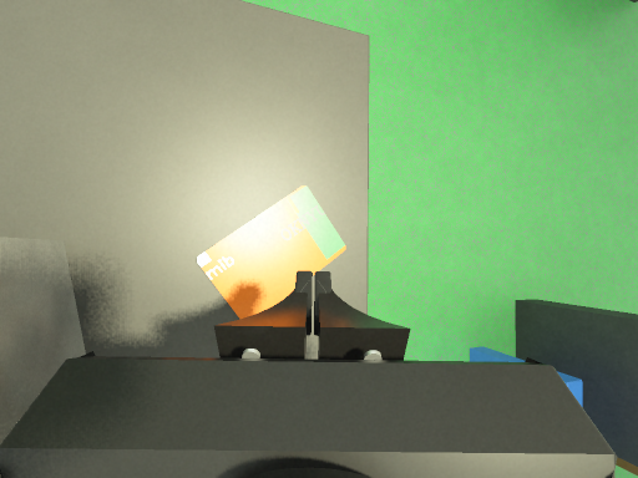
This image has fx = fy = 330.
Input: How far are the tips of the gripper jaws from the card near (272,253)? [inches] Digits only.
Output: 3.1
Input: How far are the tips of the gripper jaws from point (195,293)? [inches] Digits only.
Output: 3.6
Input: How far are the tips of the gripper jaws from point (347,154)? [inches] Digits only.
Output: 4.9
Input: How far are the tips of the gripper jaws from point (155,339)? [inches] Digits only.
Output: 4.4
